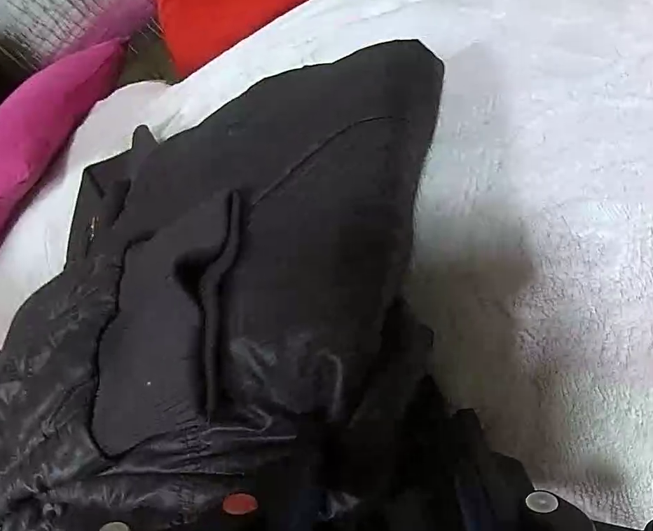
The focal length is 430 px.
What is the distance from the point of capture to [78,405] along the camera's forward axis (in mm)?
167

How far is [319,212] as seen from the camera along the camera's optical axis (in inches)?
5.51

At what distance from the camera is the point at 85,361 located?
0.179m

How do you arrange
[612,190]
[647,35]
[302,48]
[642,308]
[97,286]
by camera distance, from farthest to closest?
[302,48] > [97,286] > [647,35] > [612,190] > [642,308]

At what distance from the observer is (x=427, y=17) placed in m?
0.253

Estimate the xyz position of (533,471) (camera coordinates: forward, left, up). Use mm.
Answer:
(96, -54, -55)

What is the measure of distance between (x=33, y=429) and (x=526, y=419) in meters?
0.231

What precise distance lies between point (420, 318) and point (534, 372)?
0.045 meters

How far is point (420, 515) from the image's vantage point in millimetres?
89

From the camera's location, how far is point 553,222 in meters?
0.130

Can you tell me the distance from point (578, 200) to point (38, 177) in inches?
20.71

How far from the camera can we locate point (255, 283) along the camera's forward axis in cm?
14.0

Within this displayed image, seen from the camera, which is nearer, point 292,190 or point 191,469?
point 191,469

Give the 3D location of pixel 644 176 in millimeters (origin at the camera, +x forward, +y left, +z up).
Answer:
(116, -107, 34)

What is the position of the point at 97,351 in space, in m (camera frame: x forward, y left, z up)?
(0.181, 0.109, -0.037)

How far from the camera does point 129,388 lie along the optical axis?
0.152 m

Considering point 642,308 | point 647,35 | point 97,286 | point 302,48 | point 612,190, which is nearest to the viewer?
point 642,308

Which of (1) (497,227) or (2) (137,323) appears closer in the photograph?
(1) (497,227)

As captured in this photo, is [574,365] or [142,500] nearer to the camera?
[574,365]

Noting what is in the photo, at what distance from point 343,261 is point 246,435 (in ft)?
0.189

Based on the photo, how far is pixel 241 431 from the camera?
0.387 ft

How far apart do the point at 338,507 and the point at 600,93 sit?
0.179 m

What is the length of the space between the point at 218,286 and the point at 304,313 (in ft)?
0.147
